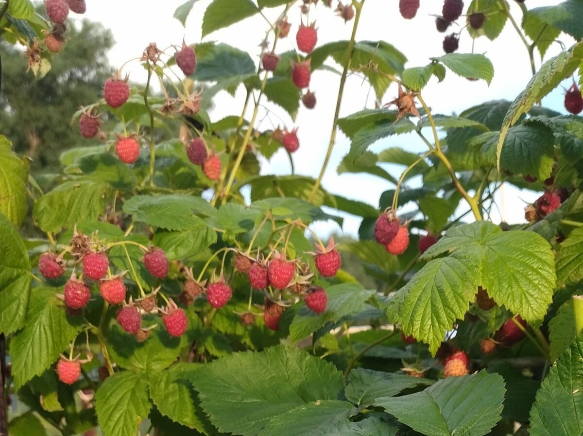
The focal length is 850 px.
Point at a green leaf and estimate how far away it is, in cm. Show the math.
Position in the image: (41, 336)
Edges: (17, 388), (61, 288)
Apparent size = √((61 - 17)² + (388 - 288)²) = 109 px
Real size ≈ 7.4 cm
Depth = focal length × real size / apparent size = 850 × 7.4 / 109 = 57.7 cm
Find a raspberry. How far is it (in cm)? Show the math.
Position in the image: (280, 272)
Edges: (280, 288), (282, 256)
Apparent size = √((282 - 280)² + (288 - 256)²) = 32 px
Real size ≈ 2.1 cm
Depth = focal length × real size / apparent size = 850 × 2.1 / 32 = 55.8 cm
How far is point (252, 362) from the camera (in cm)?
58.1
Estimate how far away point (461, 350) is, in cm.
56.4
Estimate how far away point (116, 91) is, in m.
0.610
